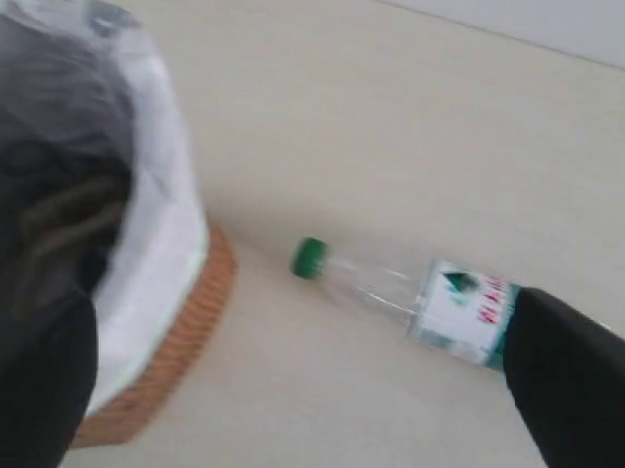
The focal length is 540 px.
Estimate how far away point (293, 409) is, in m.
0.410
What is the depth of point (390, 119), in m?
0.496
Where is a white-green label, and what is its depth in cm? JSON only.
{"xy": [466, 305], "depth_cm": 36.7}
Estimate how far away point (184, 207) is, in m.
0.235
